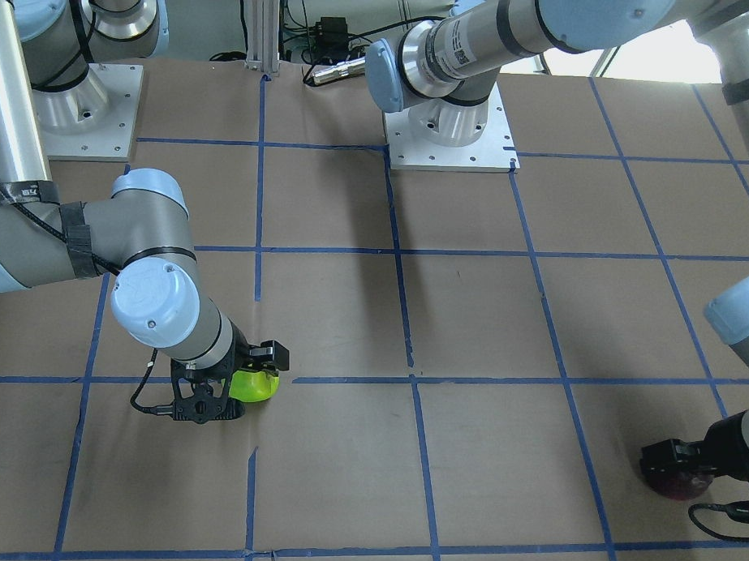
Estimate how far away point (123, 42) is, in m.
0.927
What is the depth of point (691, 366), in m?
0.898
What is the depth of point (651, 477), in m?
0.781
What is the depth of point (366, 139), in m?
1.109
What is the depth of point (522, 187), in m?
1.071
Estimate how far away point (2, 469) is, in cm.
77.1
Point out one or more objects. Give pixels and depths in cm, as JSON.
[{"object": "aluminium frame post", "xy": [263, 54], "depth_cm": 116.0}]
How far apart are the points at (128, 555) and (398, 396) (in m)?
0.430
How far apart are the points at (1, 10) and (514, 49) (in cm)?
57.3
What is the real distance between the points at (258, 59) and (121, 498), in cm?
87.4
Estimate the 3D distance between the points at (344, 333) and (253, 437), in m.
0.218
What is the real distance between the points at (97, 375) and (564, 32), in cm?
74.5
